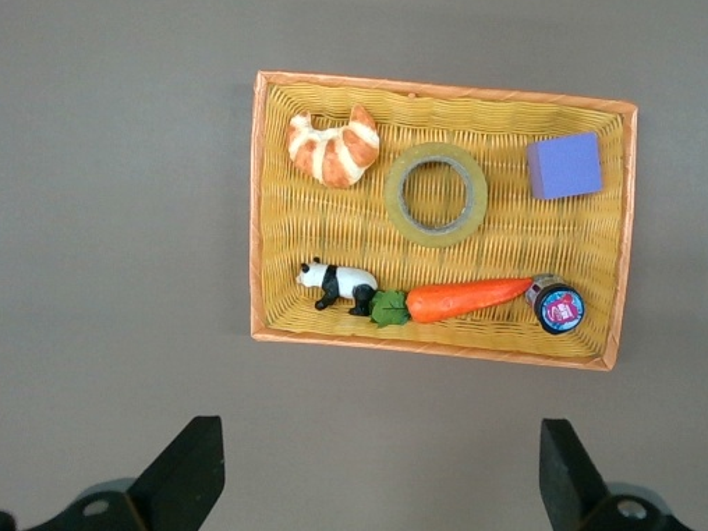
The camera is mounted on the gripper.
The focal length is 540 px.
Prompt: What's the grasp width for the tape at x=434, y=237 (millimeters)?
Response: I'd say 109 mm.

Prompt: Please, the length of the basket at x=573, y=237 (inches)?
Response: Looks like 15.6 in.

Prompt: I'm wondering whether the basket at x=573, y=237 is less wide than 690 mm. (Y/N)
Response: Y.

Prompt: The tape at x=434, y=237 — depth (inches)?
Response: Approximately 23.0 in.

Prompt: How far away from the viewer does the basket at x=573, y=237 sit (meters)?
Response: It's roughly 0.617 m from the lens.

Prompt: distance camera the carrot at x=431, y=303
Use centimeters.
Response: 60.5 cm or so.

